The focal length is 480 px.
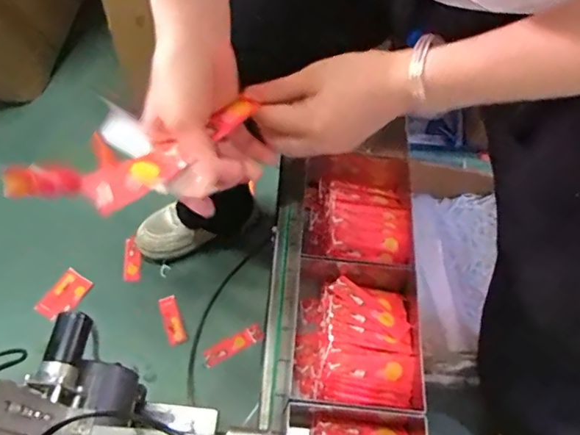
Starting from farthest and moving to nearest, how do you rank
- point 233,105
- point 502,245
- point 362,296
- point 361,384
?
point 502,245, point 362,296, point 361,384, point 233,105

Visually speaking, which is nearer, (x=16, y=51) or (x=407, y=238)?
(x=407, y=238)

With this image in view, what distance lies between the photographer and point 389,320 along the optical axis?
52.3cm

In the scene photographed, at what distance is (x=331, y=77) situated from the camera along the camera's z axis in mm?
360

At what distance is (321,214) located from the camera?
634 mm

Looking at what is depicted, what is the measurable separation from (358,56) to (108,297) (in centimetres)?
71.3

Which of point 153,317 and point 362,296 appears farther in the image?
point 153,317

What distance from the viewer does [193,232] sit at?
35.94 inches

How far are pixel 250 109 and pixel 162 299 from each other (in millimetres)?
604

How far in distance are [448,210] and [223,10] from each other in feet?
2.21

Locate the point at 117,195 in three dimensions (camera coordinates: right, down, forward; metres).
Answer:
(-0.117, -0.015, 0.325)

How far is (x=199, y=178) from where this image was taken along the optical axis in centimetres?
34.9

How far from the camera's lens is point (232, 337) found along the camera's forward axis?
0.87 metres

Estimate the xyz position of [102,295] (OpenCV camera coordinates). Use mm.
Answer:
(-350, 146, 893)

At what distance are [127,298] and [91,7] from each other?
0.72 meters

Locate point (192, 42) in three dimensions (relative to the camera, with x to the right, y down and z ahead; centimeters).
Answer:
(-6.8, -12.3, 33.8)

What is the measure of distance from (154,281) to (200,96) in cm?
64.0

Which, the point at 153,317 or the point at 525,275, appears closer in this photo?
the point at 525,275

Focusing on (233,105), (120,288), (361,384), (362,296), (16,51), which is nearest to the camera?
(233,105)

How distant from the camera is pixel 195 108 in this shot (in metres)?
0.34

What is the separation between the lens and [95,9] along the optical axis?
1156mm

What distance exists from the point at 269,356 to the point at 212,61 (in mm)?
351

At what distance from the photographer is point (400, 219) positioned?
59.1 centimetres
